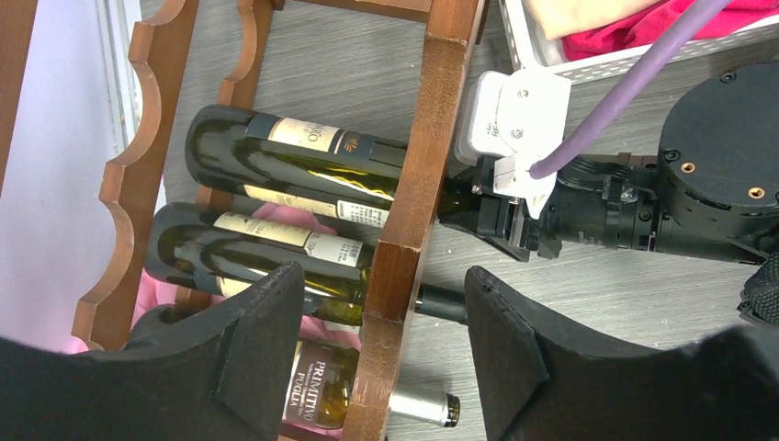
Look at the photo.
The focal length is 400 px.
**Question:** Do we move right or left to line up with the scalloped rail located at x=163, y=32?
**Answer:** Left

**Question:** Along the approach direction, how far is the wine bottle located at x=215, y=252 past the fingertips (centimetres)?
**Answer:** 11 centimetres

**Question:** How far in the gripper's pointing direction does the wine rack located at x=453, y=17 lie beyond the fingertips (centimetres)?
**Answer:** 5 centimetres

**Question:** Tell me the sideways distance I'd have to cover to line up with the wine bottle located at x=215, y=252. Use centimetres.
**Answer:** Left: 14 centimetres

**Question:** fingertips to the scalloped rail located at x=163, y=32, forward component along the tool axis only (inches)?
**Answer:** 8 inches

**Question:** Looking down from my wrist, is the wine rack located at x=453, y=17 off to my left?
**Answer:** No

